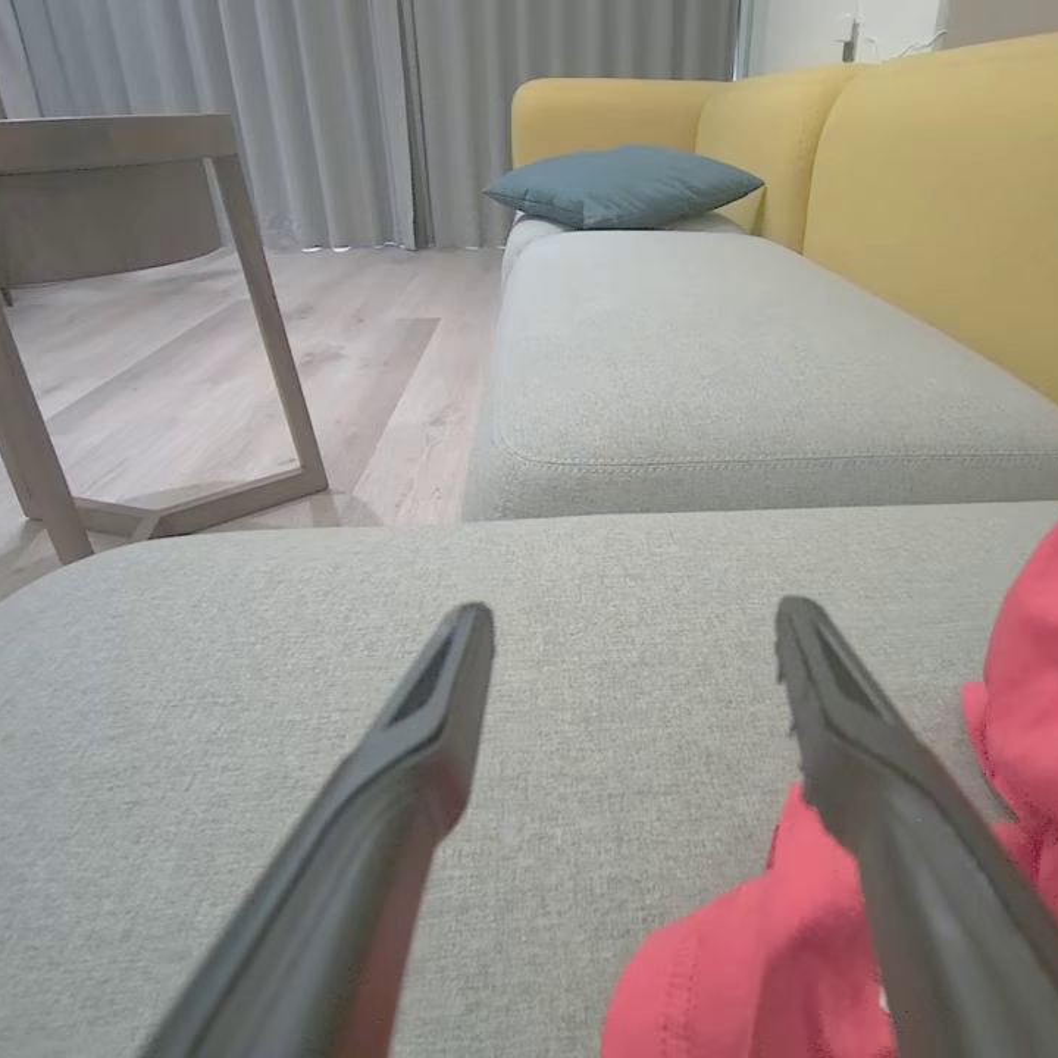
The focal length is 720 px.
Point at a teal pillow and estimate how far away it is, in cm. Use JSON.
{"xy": [639, 185], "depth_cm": 151.8}
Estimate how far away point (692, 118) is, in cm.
245.1
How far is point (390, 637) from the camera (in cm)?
30.3
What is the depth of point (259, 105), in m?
3.028
